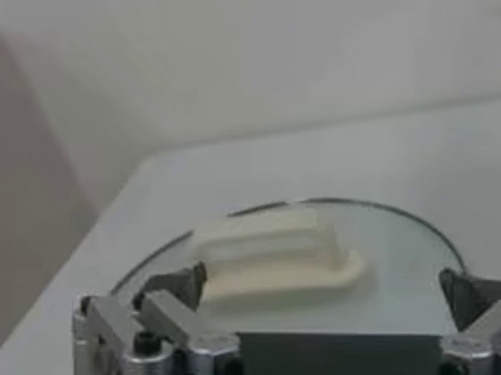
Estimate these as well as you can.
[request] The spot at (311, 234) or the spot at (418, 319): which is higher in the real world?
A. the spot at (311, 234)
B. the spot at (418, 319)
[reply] A
